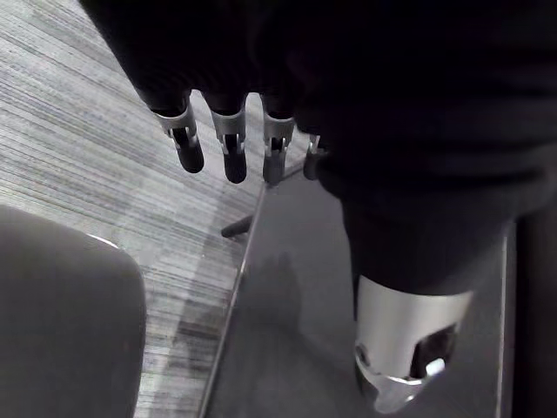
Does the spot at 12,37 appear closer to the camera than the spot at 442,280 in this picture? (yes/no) no
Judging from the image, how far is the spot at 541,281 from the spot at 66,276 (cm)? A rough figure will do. 25
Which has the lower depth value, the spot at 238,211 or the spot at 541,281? spot at 541,281
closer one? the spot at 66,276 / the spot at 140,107 spot at 66,276
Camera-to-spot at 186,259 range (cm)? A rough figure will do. 59
